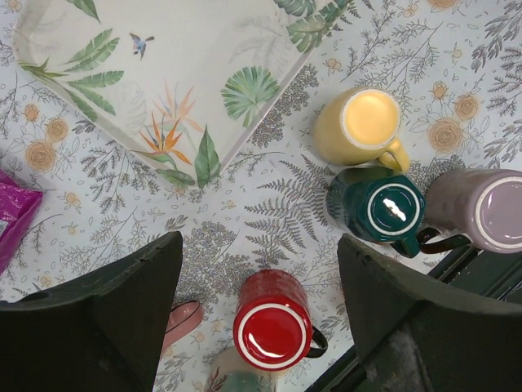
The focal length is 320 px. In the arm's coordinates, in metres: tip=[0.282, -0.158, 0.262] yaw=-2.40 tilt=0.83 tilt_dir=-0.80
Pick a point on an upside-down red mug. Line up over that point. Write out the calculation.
Upside-down red mug: pixel (271, 325)
Going straight down, the gripper lands at: (266, 207)
Gap right in the picture ≈ 0.007 m
Gap up in the picture ≈ -0.115 m
Picture right, in the arm's axes = (cos(yaw), sin(yaw)) = (cos(-2.40), sin(-2.40)) = (-0.737, -0.675)
Picture up, in the arm's axes = (-sin(yaw), cos(yaw)) = (0.675, -0.737)
Move = gap right × picture right + gap up × picture up = 0.007 × (-0.737, -0.675) + (-0.115) × (0.675, -0.737) = (-0.083, 0.080) m
Goal = tip + move = (0.282, -0.158) + (-0.083, 0.080) = (0.199, -0.078) m
Distance to move = √((-0.083)² + 0.080²) = 0.115 m
Lined up before the move (within 0.02 m)? 0.115 ≥ 0.02, so no
